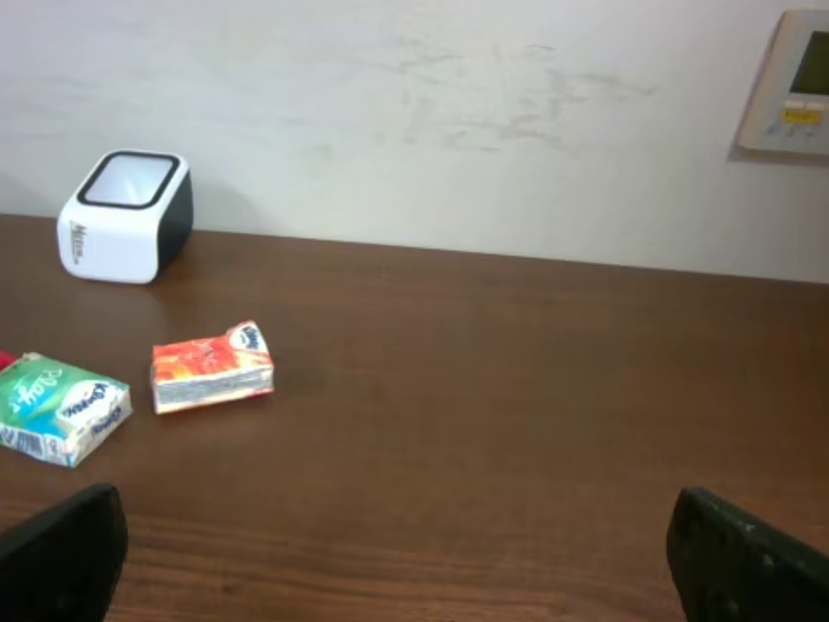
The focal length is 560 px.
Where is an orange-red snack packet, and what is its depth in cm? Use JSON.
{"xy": [213, 370], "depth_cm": 35.7}
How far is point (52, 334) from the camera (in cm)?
43.0
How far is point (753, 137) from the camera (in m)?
0.56
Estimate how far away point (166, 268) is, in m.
0.54
